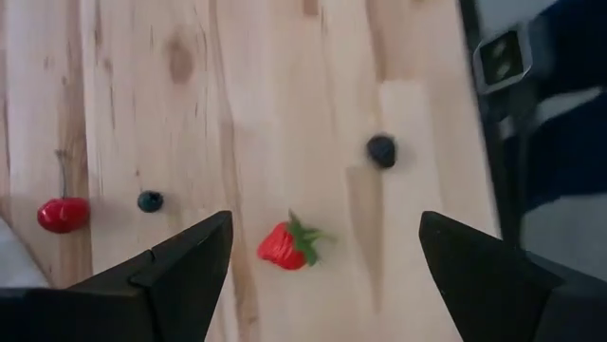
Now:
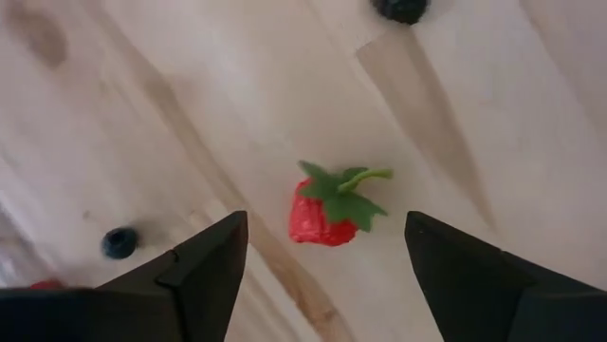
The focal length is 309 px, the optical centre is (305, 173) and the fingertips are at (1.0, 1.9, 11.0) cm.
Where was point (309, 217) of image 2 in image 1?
[280, 244]
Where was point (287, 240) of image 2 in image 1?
[254, 254]
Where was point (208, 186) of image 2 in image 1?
[223, 195]
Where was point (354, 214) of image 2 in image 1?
[307, 252]
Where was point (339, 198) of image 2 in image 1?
[302, 242]
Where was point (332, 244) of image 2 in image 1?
[284, 268]
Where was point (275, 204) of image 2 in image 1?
[258, 227]
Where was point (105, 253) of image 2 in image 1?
[138, 202]
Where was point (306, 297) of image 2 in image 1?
[245, 301]
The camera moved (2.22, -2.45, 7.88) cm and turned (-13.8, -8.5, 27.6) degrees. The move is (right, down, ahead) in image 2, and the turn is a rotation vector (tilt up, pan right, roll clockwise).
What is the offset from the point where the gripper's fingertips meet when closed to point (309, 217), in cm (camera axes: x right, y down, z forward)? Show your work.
In image 1: (280, 244)
Lens distortion: small
Corrected for the turn = (280, 244) rotated by (13.8, 8.5, -27.6) degrees = (342, 164)
Shift in y = 164 - 217 = -53 px
Pixels from centre = 164 - 173 = -9 px
Depth = (focal length * move down - pixels from centre * move ahead) / shift = (309 * (-2.45) - (-9) * 7.88) / (-53) = (-757.05 - (-70.92)) / (-53) = -686.13 / (-53) = 12.9 cm
Right of the camera = (x - centre x) * depth / focal length = (309 - 305) * 12.9 / 309 = 0.2 cm
Down from the camera = (y - centre y) * depth / focal length = (217 - 173) * 12.9 / 309 = 1.8 cm
From the fingertips = (right, down, depth) - fingertips = (0.2, 1.8, 12.9) - (1.0, 1.9, 11.0) = (-0.8, -0.1, 1.9) cm
Would the fingertips close on that exact spot? no
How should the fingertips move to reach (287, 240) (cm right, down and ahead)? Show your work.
In image 1: (254, 254)
Lens distortion: small
Corrected for the turn = (254, 254) rotated by (13.8, 8.5, -27.6) degrees = (324, 183)
Shift in y = 183 - 240 = -57 px
Pixels from centre = 183 - 173 = 10 px
Depth = (focal length * move down - pixels from centre * move ahead) / shift = (309 * (-2.45) - 10 * 7.88) / (-57) = (-757.05 - 78.8) / (-57) = -835.85 / (-57) = 14.7 cm
Right of the camera = (x - centre x) * depth / focal length = (287 - 305) * 14.7 / 309 = -0.9 cm
Down from the camera = (y - centre y) * depth / focal length = (240 - 173) * 14.7 / 309 = 3.2 cm
From the fingertips = (right, down, depth) - fingertips = (-0.9, 3.2, 14.7) - (1.0, 1.9, 11.0) = (-1.9, 1.3, 3.7) cm
Would the fingertips close on that exact spot? no
